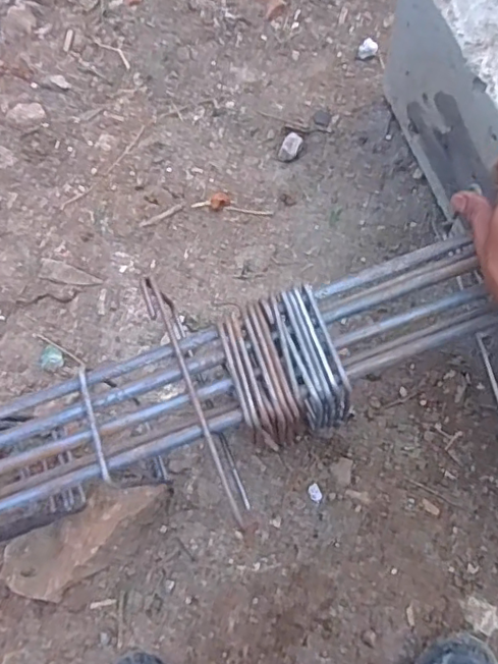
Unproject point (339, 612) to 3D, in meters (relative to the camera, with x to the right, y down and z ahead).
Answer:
(0.089, 0.269, 0.593)

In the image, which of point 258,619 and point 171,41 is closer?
point 258,619

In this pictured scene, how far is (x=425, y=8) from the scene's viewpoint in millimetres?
539

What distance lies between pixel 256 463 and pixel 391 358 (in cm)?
25.9

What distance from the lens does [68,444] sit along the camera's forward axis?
443 millimetres

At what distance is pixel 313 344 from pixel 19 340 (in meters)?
0.39

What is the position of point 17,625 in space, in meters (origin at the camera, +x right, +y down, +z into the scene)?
(-0.216, 0.275, 0.600)

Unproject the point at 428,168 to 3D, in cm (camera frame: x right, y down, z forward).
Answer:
(20.9, -19.1, 67.7)

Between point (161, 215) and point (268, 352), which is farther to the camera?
point (161, 215)

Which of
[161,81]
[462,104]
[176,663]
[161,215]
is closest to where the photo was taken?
[462,104]

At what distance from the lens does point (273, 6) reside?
787mm

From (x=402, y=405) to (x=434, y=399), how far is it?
3.5 centimetres

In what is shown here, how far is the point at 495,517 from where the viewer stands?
59.8 cm

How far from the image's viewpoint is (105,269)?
702mm

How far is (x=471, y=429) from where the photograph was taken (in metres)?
0.63

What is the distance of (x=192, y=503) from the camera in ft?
2.06

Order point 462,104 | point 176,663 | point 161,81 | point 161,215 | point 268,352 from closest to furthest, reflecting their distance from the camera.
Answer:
point 268,352 → point 462,104 → point 176,663 → point 161,215 → point 161,81

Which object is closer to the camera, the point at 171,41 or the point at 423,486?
the point at 423,486

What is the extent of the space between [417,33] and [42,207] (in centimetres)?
46.9

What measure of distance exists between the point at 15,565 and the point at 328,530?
12.24 inches

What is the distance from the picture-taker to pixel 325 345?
17.04 inches

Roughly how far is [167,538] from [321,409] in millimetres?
278

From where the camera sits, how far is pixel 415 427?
63.5cm
